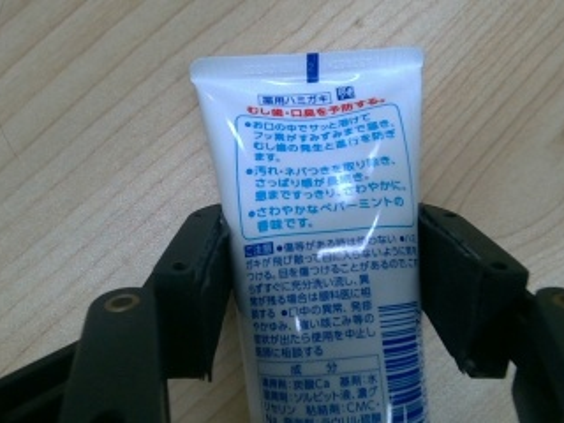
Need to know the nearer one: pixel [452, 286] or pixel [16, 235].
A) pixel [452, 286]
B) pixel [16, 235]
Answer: A) pixel [452, 286]
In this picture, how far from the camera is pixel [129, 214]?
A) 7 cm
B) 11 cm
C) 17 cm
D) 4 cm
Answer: B) 11 cm
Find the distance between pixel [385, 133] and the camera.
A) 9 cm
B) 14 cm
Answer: A) 9 cm
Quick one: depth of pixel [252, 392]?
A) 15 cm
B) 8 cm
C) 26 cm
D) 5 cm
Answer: B) 8 cm
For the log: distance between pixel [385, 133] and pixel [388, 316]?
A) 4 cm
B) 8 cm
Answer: A) 4 cm
